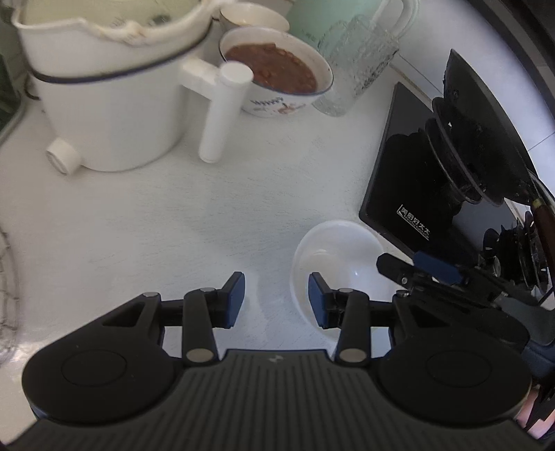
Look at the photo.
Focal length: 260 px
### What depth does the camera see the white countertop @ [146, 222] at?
225 millimeters

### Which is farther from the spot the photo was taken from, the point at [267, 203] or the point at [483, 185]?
the point at [483, 185]

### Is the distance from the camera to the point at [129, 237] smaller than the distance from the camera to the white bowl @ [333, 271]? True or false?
true

